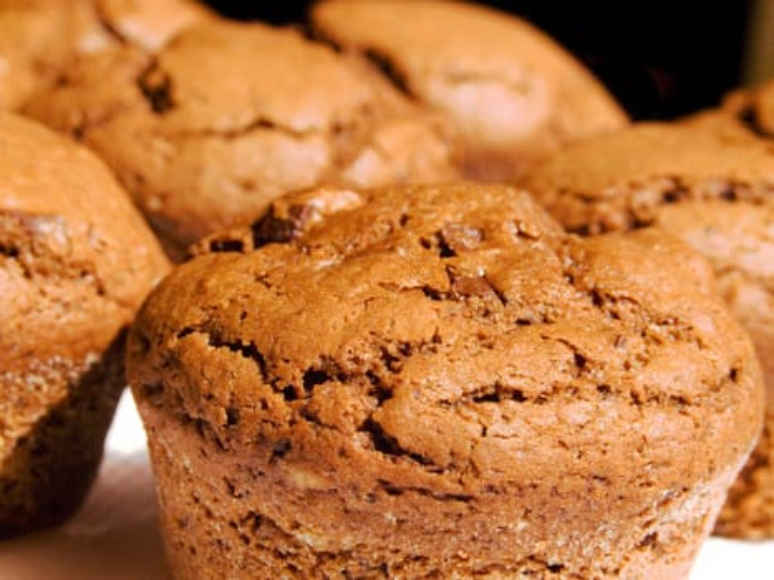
The muffin @ 242,125 has a depth from the camera of 10.1 inches.
From where the picture was taken, the muffin top @ 451,348 is about 7.1 inches away.
Checking pixel 317,342 against pixel 337,163, the one with less depth is pixel 317,342.
Pixel 693,386 sits 7.4 inches from the camera.
From the look of it, pixel 624,421 is 7.1 inches from the camera.
